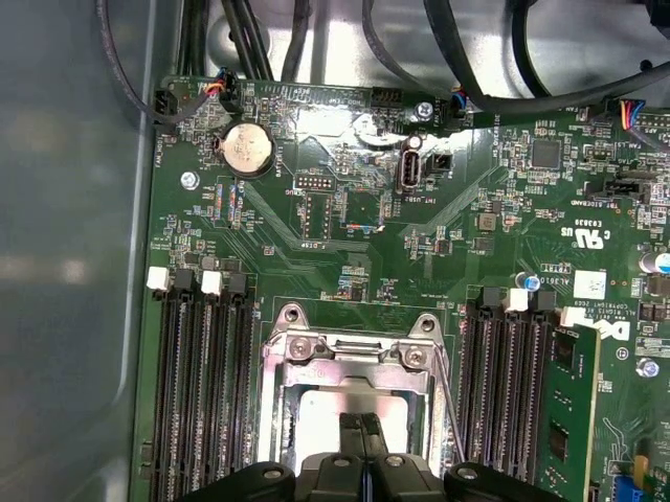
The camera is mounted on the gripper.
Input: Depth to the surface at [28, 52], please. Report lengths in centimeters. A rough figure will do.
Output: I'd estimate 10 centimeters.
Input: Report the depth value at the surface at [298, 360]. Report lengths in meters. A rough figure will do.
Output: 0.17 meters or so.
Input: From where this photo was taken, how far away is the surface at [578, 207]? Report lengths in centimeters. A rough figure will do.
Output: 17 centimeters from the camera.
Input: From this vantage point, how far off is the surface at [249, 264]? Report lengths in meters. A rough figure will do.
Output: About 0.17 meters from the camera.
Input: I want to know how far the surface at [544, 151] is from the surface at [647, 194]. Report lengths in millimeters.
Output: It's about 45 millimeters.
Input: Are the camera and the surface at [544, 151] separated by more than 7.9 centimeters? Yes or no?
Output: yes
